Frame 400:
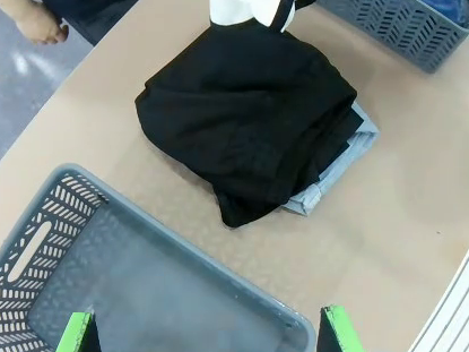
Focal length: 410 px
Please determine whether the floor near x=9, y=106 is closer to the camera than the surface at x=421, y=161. no
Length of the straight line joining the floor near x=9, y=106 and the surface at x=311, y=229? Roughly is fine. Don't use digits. sixty inches
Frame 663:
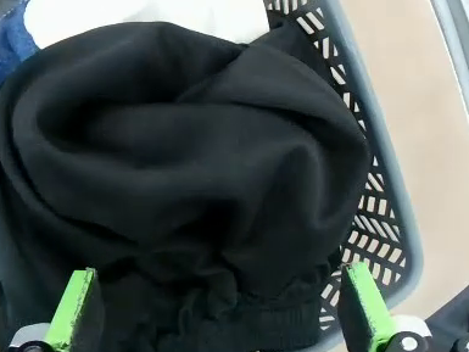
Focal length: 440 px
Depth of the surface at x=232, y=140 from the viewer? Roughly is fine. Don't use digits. six inches
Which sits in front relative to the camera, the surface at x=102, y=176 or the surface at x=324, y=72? the surface at x=102, y=176
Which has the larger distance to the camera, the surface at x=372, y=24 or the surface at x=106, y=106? the surface at x=372, y=24
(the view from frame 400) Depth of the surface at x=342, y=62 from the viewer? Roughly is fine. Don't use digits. twenty-two inches
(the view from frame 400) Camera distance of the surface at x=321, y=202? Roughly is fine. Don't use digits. twenty inches
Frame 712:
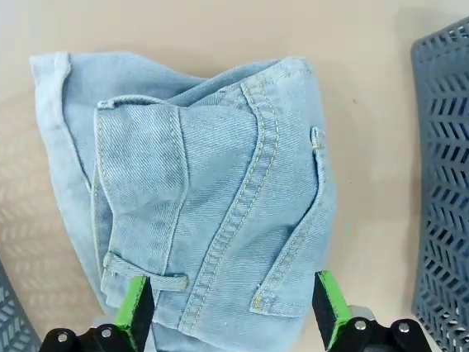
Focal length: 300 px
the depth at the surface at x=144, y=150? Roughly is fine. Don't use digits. five inches
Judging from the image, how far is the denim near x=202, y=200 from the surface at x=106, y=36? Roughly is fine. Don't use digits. six inches
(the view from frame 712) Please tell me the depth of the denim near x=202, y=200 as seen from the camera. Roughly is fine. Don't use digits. six inches
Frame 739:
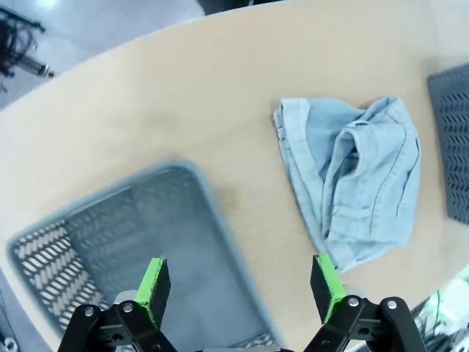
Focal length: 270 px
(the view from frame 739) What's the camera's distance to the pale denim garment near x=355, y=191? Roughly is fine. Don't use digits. twelve inches
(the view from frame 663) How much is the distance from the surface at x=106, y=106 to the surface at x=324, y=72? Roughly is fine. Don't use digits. five inches
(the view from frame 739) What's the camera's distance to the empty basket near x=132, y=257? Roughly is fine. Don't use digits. thirteen inches
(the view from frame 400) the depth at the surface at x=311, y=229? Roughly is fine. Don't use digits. nineteen inches
